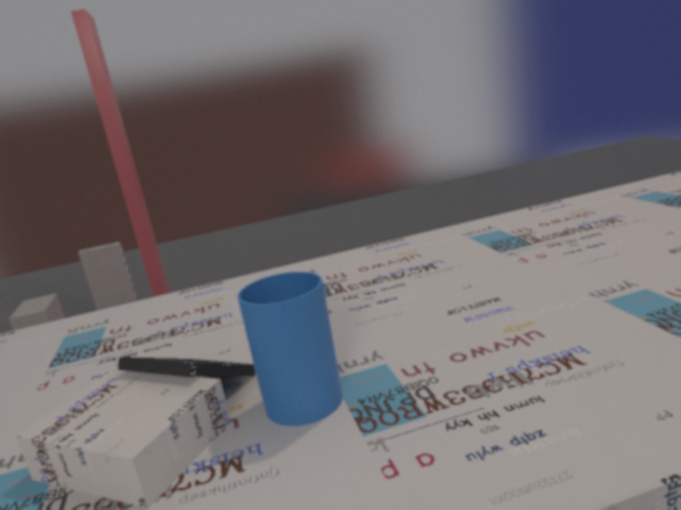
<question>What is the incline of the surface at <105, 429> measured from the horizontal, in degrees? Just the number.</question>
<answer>0</answer>
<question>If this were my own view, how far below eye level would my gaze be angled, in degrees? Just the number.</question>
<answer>18</answer>
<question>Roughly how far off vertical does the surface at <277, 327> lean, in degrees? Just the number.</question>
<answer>0</answer>
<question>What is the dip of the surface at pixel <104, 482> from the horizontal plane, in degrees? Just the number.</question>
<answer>90</answer>
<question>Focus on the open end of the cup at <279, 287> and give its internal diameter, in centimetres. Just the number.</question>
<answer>5.9</answer>
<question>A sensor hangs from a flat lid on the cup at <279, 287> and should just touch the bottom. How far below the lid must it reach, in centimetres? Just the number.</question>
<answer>9.3</answer>
